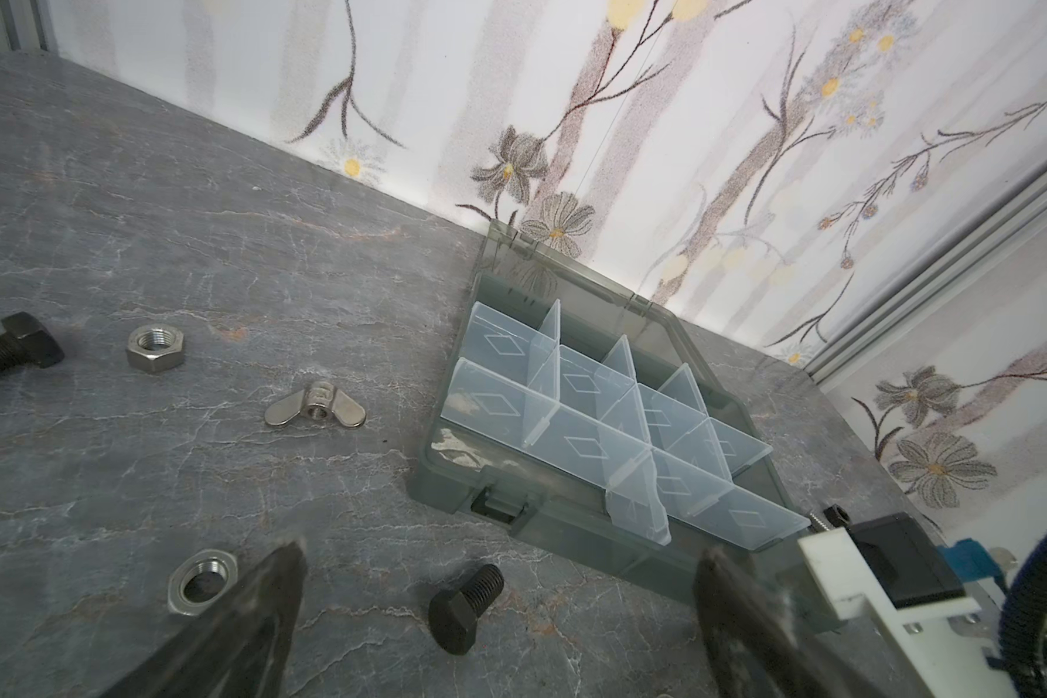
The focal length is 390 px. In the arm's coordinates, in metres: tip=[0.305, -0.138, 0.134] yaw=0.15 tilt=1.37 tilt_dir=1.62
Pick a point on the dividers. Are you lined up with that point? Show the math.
Dividers: at (583, 445)
Going straight down, the gripper lands at: (365, 695)
Offset right in the picture ≈ 0.112 m
Offset up in the picture ≈ 0.129 m
Picture right, in the arm's axes = (cos(yaw), sin(yaw)) = (cos(0.15), sin(0.15)) = (0.989, 0.149)
Picture up, in the arm's axes = (-sin(yaw), cos(yaw)) = (-0.149, 0.989)
Move = offset right × picture right + offset up × picture up = 0.112 × (0.989, 0.149) + 0.129 × (-0.149, 0.989) = (0.092, 0.144) m
New position = tip + move = (0.305, -0.138) + (0.092, 0.144) = (0.397, 0.006) m
Length of the move = √(0.092² + 0.144²) = 0.171 m
Lined up (within 0.02 m)? 0.171 ≥ 0.02, so no
